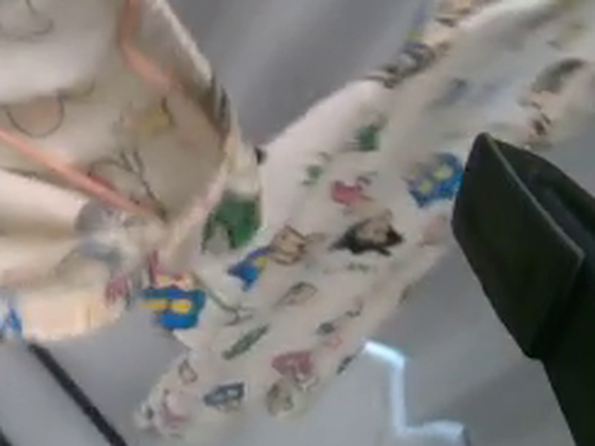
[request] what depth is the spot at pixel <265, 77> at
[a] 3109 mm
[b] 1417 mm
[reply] b
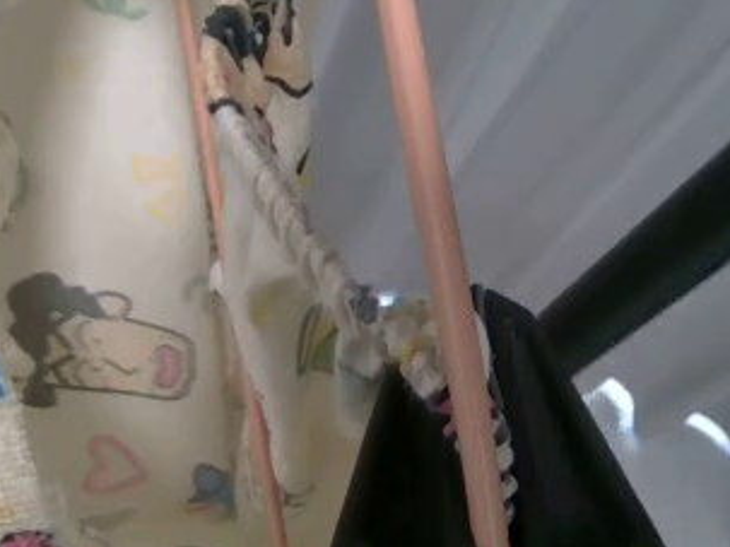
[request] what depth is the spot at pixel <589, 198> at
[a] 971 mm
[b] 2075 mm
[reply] a
